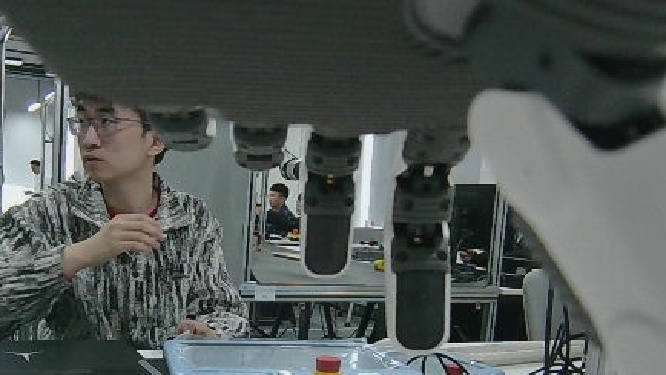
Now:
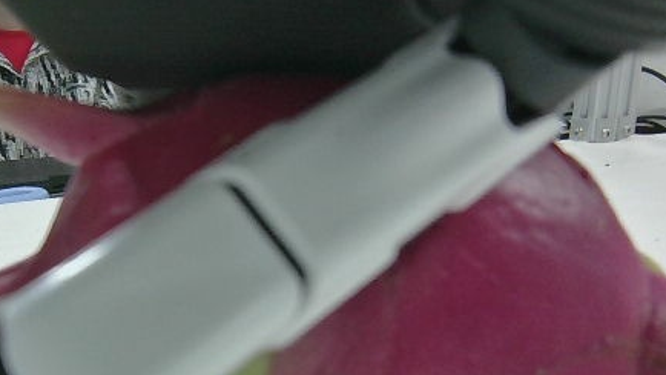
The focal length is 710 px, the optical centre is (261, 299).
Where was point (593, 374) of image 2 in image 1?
out of view
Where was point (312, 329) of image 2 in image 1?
out of view
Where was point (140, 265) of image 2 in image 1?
out of view
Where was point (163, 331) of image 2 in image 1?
out of view
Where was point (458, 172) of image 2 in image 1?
out of view
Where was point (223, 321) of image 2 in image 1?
out of view
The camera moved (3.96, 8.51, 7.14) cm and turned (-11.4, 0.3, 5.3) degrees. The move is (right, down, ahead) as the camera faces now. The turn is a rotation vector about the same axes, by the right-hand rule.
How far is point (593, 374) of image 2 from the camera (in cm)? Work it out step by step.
In image 1: out of view, so can't triangulate
Depth ≈ 9.2 cm
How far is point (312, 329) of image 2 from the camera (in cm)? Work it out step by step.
In image 1: out of view, so can't triangulate
Depth ≈ 8.8 cm
